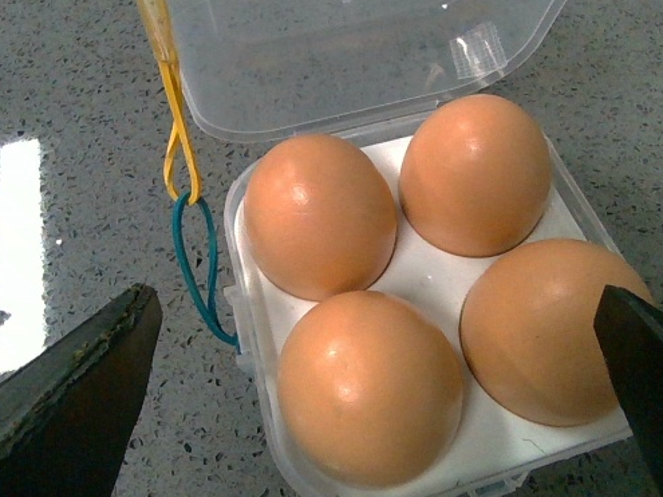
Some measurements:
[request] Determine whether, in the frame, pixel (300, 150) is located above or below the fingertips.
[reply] above
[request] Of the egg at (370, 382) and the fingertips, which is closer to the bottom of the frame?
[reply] the egg at (370, 382)
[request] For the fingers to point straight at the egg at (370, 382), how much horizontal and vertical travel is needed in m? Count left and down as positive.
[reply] [-0.001, 0.017]
